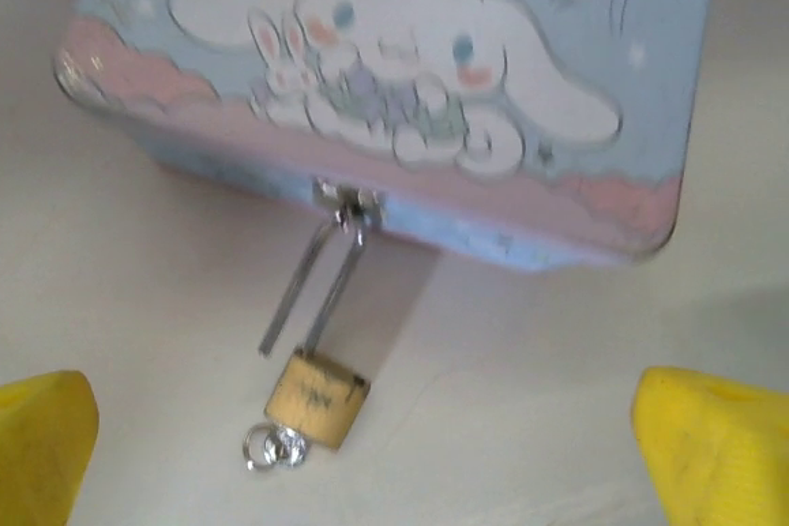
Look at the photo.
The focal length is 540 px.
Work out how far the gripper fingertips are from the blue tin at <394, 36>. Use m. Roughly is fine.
About 0.10 m
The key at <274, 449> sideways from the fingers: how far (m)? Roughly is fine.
Left 0.03 m
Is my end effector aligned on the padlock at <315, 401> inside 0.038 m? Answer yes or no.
No
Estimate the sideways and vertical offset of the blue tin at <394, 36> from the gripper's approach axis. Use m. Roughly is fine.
Right 0.01 m, then up 0.05 m
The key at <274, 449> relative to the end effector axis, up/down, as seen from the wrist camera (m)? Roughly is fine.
Down 0.10 m
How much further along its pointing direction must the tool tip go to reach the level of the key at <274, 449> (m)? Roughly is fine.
About 0.07 m
